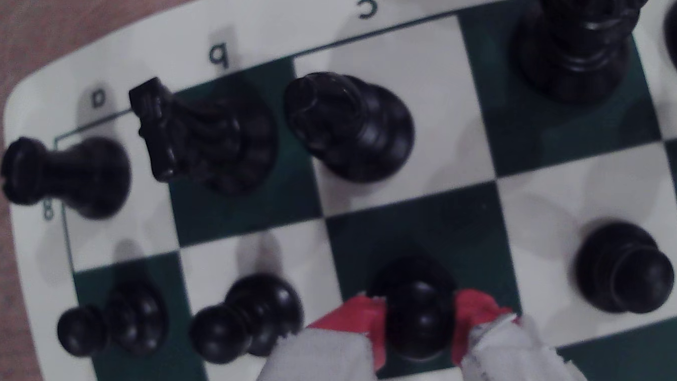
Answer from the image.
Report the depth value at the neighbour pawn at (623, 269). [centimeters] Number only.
9.4
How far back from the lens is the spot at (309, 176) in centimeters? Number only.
13.7
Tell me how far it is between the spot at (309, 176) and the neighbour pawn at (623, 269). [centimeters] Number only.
7.1
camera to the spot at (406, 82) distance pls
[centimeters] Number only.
13.2
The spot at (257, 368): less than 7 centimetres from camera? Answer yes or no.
No
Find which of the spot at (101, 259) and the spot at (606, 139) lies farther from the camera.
spot at (101, 259)
